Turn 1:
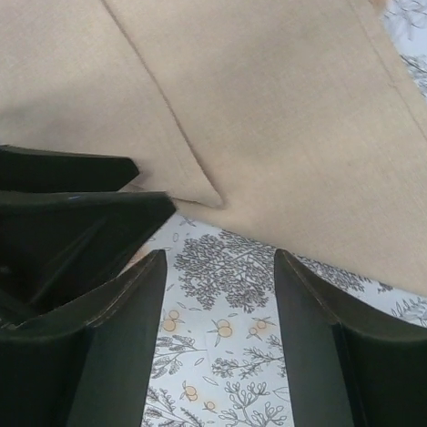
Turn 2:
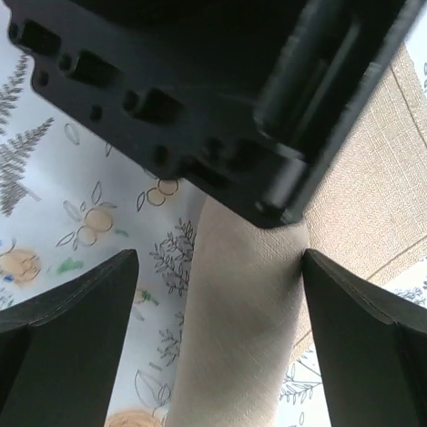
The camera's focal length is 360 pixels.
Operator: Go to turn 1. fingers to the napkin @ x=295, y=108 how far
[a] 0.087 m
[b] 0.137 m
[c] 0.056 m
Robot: b
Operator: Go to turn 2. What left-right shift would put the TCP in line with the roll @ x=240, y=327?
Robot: Right by 0.009 m
